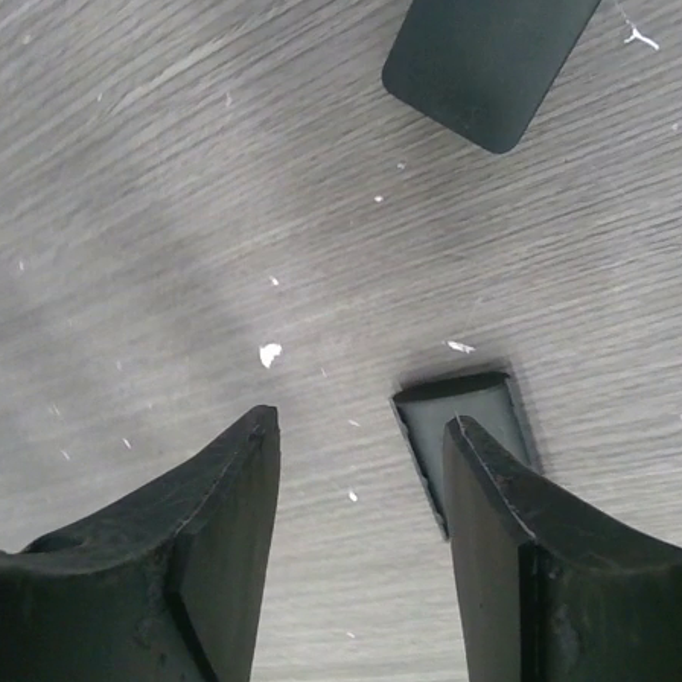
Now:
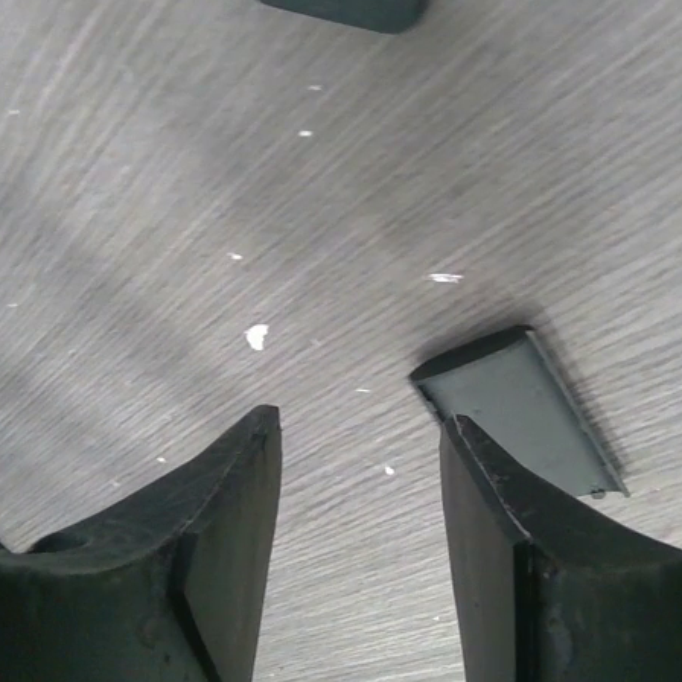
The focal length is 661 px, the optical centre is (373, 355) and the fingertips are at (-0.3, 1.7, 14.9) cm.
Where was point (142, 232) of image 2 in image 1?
[189, 236]
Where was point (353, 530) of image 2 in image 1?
[299, 543]
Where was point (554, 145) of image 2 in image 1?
[584, 268]
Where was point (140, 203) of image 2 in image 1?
[197, 211]
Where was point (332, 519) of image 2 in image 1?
[283, 530]
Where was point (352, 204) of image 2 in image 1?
[398, 267]
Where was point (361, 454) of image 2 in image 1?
[331, 477]
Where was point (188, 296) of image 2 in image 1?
[214, 302]
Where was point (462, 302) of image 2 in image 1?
[467, 369]
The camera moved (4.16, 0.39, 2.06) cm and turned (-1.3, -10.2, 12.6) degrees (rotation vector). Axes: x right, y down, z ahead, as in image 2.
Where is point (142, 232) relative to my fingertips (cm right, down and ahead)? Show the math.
In image 1: (189, 236)
Lens distortion: small
Corrected for the turn = (189, 236) rotated by (1.3, 10.2, -12.6) degrees = (288, 254)
Parallax in x = 288 - 142 = 146 px
Pixels from centre = 288 - 373 = -85 px
Depth = (focal length × move right - pixels from centre × move ahead) / parallax = (661 × 4.16 - (-85) × 2.06) / 146 = (2749.76 - (-175.1)) / 146 = 2924.86 / 146 = 20.0 cm
Right of the camera = (x - centre x) × depth / focal length = (142 - 373) × 20.0 / 661 = -7.0 cm
Down from the camera = (y - centre y) × depth / focal length = (232 - 355) × 20.0 / 661 = -3.7 cm
Offset = (right, down, depth) - fingertips = (-7.0, -3.7, 20.0) - (-0.3, 1.7, 14.9) = (-6.7, -5.4, 5.1) cm
Would the fingertips close on that exact spot? no
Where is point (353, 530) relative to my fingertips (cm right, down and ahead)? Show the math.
In image 1: (299, 543)
Lens distortion: small
Corrected for the turn = (299, 543) rotated by (1.3, 10.2, -12.6) degrees = (457, 526)
Parallax in x = 457 - 353 = 104 px
Pixels from centre = 457 - 373 = 84 px
Depth = (focal length × move right - pixels from centre × move ahead) / parallax = (661 × 4.16 - 84 × 2.06) / 104 = (2749.76 - 173.04) / 104 = 2576.72 / 104 = 24.8 cm
Right of the camera = (x - centre x) × depth / focal length = (353 - 373) × 24.8 / 661 = -0.8 cm
Down from the camera = (y - centre y) × depth / focal length = (530 - 355) × 24.8 / 661 = 6.6 cm
Offset = (right, down, depth) - fingertips = (-0.8, 6.6, 24.8) - (-0.3, 1.7, 14.9) = (-0.5, 4.9, 9.9) cm
Would the fingertips close on that exact spot? no
